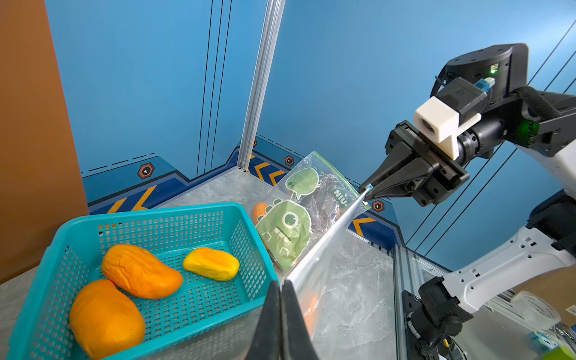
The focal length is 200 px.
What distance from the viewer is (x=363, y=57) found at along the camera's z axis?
65.3cm

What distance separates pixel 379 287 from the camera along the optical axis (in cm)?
59.4

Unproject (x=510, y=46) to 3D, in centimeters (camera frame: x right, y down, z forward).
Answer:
(25.9, -13.8, 22.8)

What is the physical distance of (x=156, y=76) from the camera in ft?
1.531

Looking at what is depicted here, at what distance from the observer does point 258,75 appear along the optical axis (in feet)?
2.601

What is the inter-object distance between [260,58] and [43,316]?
812 mm

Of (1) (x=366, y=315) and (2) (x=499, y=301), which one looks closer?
(1) (x=366, y=315)

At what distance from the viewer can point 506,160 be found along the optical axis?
1.903 feet

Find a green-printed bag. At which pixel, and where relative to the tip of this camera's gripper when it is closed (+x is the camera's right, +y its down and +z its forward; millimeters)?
(286,230), offset (13, 84, 442)

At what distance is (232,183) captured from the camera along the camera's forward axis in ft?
2.646

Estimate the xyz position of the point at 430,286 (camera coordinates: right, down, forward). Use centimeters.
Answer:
(35.0, 24.3, 47.2)

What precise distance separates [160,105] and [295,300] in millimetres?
569

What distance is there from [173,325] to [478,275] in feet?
2.016

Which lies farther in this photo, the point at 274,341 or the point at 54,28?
the point at 54,28

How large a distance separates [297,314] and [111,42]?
514 millimetres

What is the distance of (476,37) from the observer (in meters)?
0.536

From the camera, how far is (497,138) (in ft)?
0.864

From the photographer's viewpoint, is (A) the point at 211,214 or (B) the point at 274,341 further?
(A) the point at 211,214
